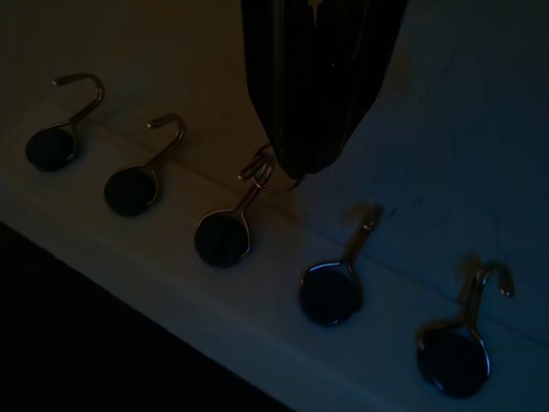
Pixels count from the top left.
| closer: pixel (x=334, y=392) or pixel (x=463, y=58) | pixel (x=334, y=392) |
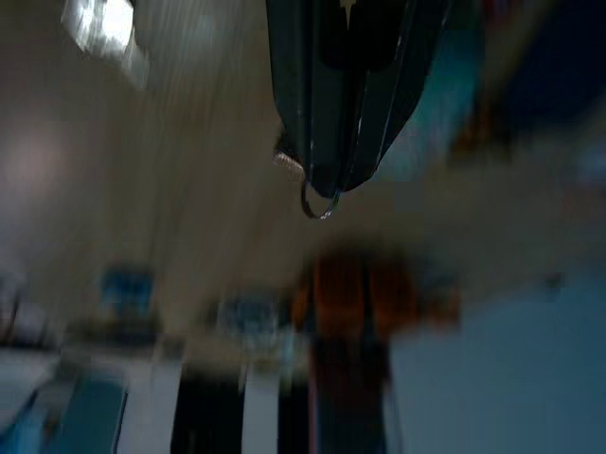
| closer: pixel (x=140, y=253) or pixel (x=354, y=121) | pixel (x=354, y=121) |
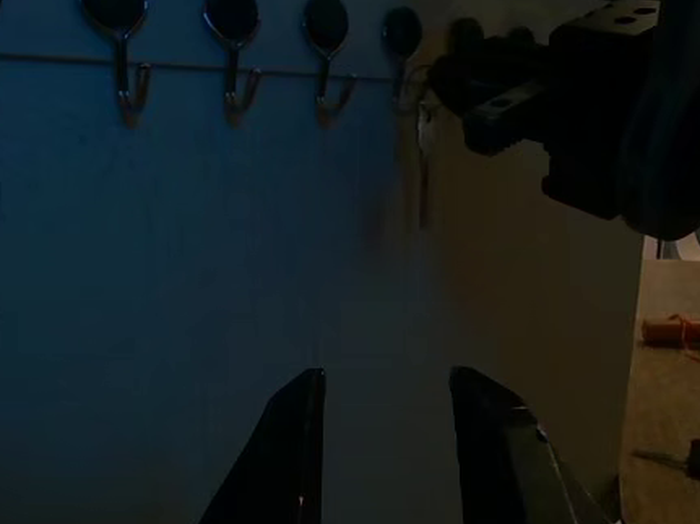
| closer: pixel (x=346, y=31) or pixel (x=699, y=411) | pixel (x=346, y=31) |
